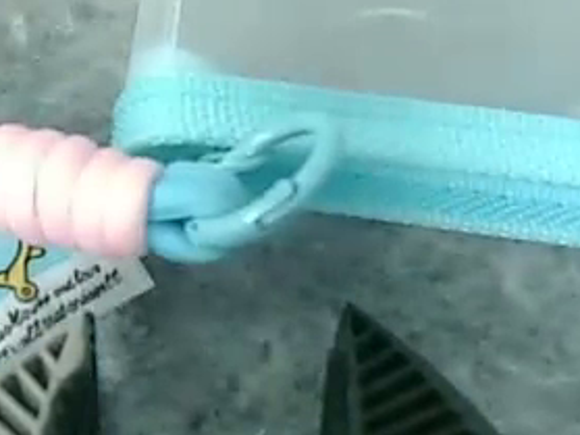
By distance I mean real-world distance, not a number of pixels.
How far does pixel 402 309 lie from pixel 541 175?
28 millimetres

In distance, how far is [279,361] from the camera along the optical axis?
143 millimetres

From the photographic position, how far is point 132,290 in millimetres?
143

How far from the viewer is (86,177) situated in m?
0.118

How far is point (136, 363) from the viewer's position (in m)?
0.141

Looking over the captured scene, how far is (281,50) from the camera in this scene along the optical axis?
15.2 cm

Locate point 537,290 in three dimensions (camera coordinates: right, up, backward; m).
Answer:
(0.037, -0.011, -0.147)

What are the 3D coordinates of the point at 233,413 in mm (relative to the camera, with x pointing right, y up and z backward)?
(-8, -29, -141)

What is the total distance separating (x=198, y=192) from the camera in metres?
0.118

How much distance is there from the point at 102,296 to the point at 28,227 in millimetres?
26

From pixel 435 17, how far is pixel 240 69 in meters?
0.033

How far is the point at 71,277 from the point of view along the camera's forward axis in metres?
0.143

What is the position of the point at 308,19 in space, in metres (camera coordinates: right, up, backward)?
(0.003, 0.032, -0.154)

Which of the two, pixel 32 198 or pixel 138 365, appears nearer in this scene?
pixel 32 198

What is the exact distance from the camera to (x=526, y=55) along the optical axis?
15.4 cm

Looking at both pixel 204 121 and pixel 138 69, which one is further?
pixel 138 69

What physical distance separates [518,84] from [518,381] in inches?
1.84

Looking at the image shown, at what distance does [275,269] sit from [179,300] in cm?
1.6

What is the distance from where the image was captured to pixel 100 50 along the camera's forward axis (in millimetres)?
151

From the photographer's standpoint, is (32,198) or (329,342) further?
(329,342)

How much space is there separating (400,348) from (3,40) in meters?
0.082
